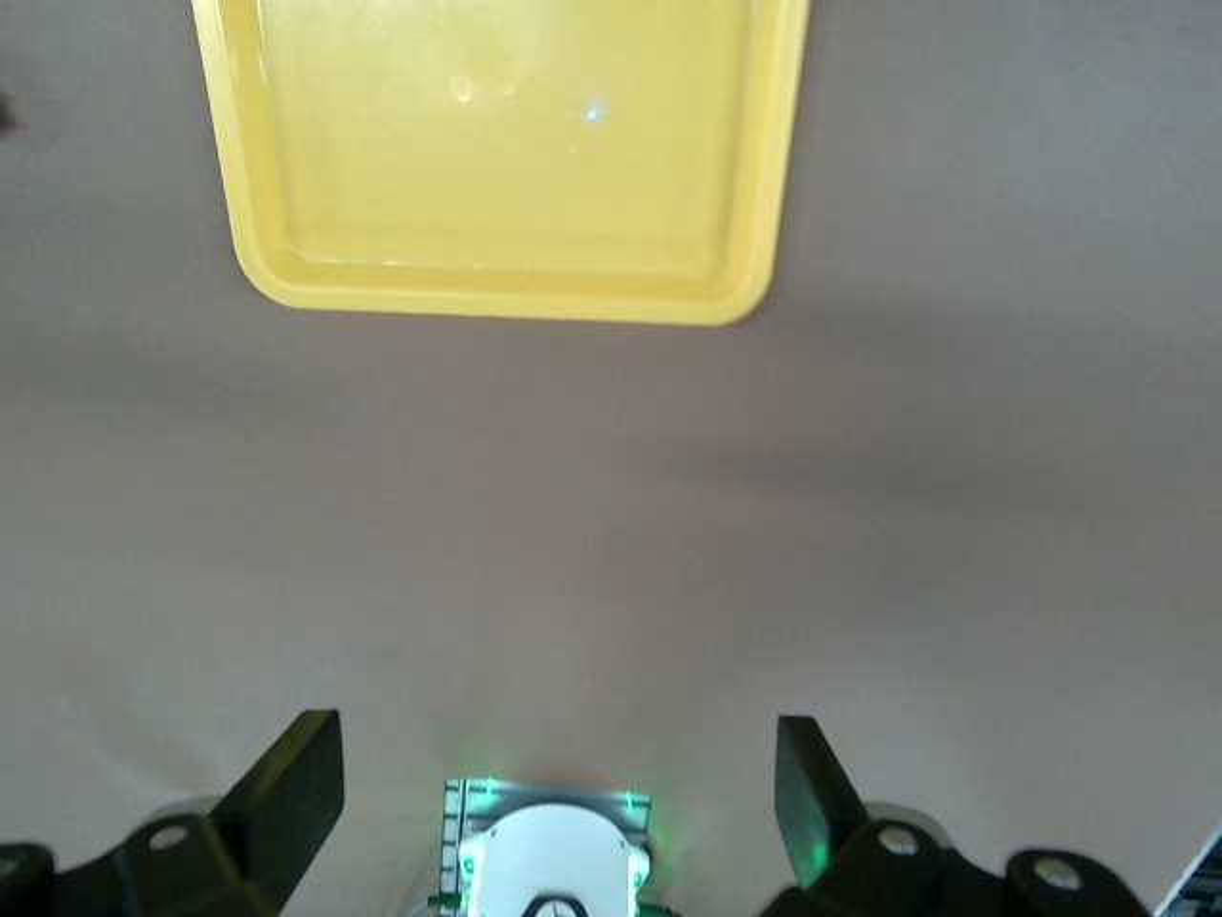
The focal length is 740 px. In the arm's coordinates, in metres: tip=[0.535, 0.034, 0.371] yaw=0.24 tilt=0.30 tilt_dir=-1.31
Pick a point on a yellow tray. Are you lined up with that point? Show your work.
Yellow tray: at (461, 157)
Going straight down, the gripper lands at: (588, 326)
Offset right in the image ≈ -0.075 m
Offset up in the image ≈ 0.108 m
Image right, in the arm's axes = (cos(yaw), sin(yaw)) = (cos(0.24), sin(0.24)) = (0.971, 0.238)
Image up, in the arm's axes = (-sin(yaw), cos(yaw)) = (-0.238, 0.971)
Move = offset right × image right + offset up × image up = -0.075 × (0.971, 0.238) + 0.108 × (-0.238, 0.971) = (-0.099, 0.087) m
Goal = tip + move = (0.535, 0.034) + (-0.099, 0.087) = (0.436, 0.121) m
Distance to move = √((-0.099)² + 0.087²) = 0.132 m
Lined up (within 0.02 m)? 0.132 ≥ 0.02, so no
